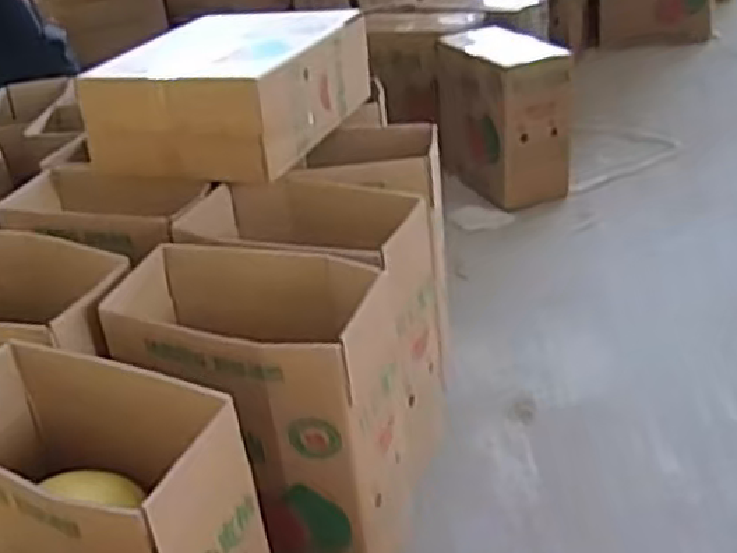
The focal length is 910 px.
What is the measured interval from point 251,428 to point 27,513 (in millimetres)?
272

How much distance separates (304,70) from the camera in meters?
1.278

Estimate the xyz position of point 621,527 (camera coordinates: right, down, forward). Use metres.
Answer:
(0.297, 0.298, 1.160)

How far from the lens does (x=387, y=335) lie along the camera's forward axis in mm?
1041

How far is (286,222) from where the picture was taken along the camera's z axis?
1270 millimetres

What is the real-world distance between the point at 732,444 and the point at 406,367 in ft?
1.434

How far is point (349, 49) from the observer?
1411 millimetres

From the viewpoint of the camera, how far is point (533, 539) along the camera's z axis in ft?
3.792

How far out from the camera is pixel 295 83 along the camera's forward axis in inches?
49.30

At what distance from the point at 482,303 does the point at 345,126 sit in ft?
1.286

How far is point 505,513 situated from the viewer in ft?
3.917

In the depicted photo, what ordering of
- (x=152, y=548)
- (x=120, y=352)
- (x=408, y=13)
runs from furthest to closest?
(x=408, y=13) → (x=120, y=352) → (x=152, y=548)

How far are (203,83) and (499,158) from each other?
845 mm

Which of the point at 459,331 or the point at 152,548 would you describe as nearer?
the point at 152,548

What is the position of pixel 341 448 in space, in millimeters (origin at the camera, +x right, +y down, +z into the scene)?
(-31, 180, 970)

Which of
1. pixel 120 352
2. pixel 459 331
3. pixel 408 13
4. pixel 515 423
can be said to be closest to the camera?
pixel 120 352

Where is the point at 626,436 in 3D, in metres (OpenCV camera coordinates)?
(0.339, 0.213, 1.298)

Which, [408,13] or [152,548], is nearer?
[152,548]

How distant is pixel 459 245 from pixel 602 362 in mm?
438

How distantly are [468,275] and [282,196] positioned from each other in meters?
0.514

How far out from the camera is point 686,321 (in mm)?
1484

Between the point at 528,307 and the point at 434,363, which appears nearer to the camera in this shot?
the point at 434,363

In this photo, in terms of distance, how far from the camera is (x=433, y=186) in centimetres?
127.9
